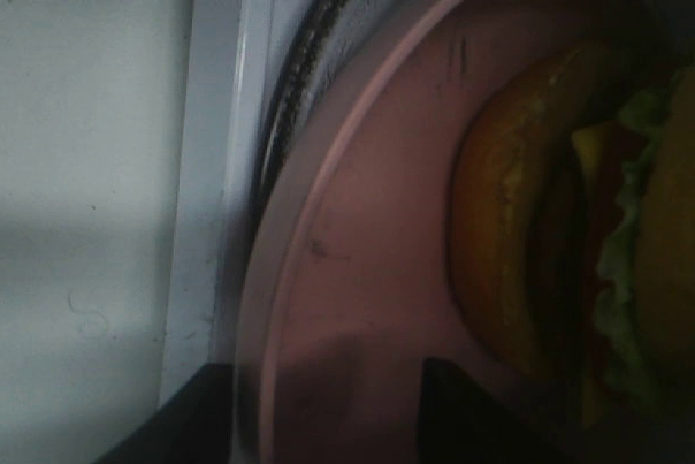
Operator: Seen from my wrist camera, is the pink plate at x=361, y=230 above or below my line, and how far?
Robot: 2.1 cm up
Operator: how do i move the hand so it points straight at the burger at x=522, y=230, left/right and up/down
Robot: 6.0 cm right, 1.7 cm up
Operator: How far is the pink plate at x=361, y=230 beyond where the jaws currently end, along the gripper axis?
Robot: 5.1 cm
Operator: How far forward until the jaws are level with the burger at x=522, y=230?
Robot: 6.3 cm
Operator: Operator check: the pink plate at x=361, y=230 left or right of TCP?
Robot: right
